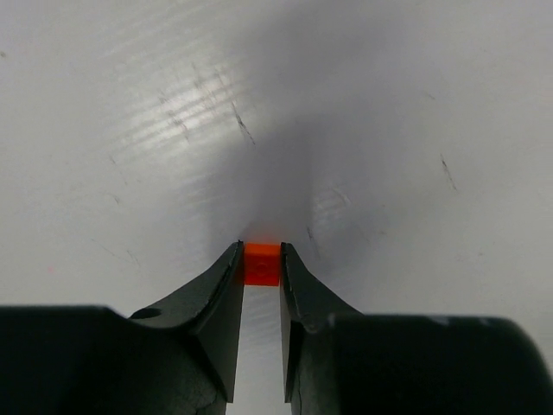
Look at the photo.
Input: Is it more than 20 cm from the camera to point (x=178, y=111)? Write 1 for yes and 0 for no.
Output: 0
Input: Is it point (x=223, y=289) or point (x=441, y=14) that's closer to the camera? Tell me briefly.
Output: Point (x=223, y=289) sits closer.
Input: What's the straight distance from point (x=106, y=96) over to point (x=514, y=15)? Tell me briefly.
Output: Roughly 15.5 cm in a straight line.
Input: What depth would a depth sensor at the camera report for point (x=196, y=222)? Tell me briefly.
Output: Approximately 14.7 cm.
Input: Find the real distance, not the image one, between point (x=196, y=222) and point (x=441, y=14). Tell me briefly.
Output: The distance is about 12.5 cm.
